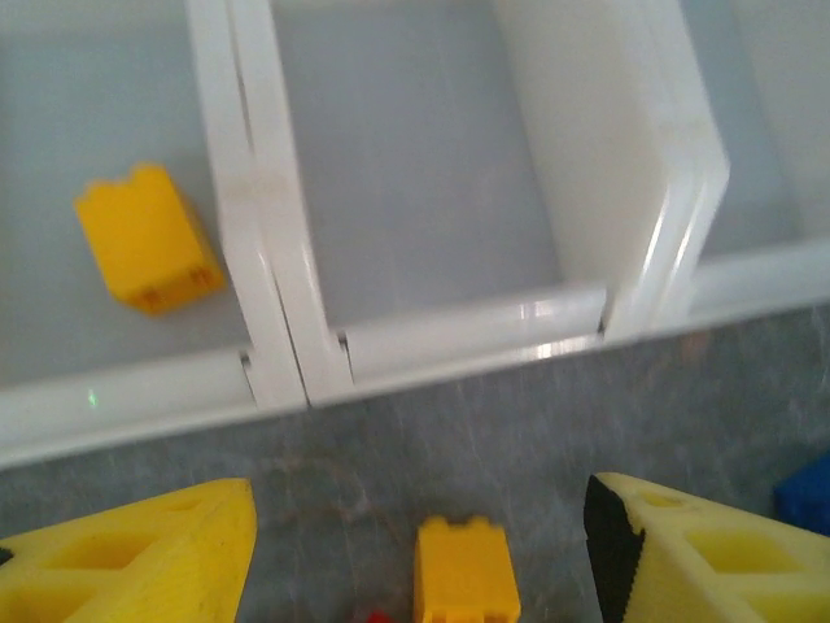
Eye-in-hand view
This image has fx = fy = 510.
I'm wondering whether the yellow-orange studded plastic brick at [148, 243] is less wide than 3.2 inches. Write 1 for yes and 0 for no.
Answer:
1
